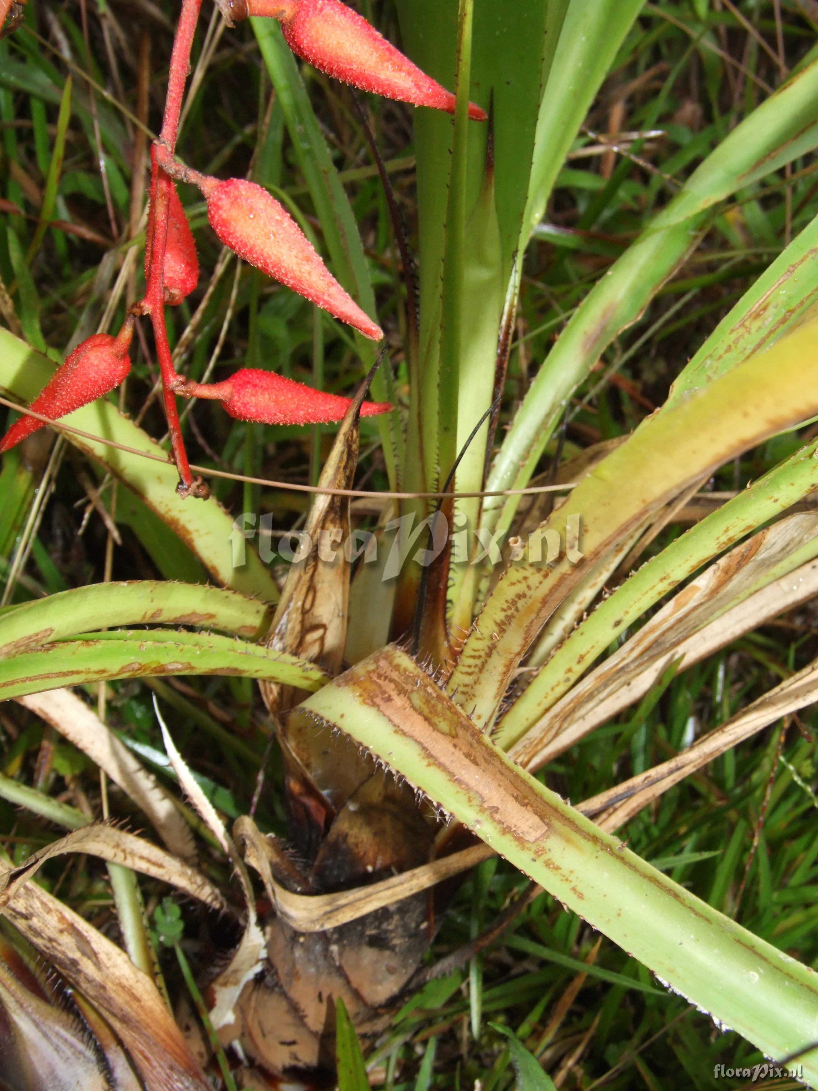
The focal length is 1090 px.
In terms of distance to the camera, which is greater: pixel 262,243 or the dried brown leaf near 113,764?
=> The dried brown leaf near 113,764.
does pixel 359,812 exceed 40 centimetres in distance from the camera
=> No.
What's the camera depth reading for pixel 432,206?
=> Approx. 24.2 centimetres.
